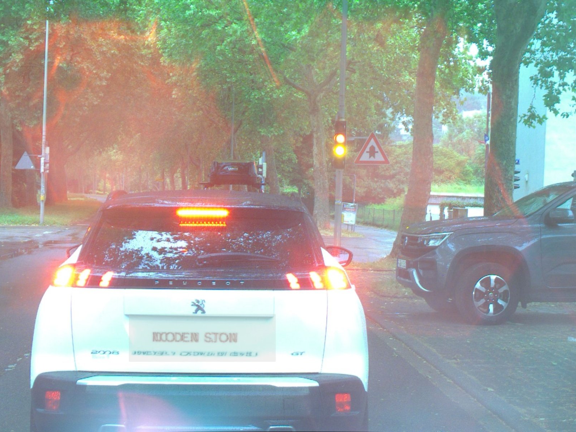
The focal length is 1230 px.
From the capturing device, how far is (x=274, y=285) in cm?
606

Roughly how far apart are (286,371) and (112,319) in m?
0.88

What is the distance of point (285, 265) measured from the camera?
611cm

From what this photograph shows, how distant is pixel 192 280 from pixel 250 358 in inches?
18.4

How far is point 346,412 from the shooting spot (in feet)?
19.8

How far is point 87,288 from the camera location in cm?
598

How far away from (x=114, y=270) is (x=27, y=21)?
54.1m

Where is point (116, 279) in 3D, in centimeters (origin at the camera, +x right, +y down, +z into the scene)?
(-83, 31, 596)

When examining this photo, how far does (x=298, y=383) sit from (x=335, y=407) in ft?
0.71

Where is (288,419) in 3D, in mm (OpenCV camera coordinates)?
(3, 964, 5890)

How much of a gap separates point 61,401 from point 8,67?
1976 inches

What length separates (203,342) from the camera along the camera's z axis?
6005 mm

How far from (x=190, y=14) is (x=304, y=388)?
4385 cm

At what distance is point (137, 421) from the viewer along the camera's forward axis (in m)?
5.91

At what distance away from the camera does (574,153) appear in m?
53.0

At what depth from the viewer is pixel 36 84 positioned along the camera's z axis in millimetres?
66064

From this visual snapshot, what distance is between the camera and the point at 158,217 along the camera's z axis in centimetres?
628

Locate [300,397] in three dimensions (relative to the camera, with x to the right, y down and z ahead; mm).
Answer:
(61, 871, 5957)
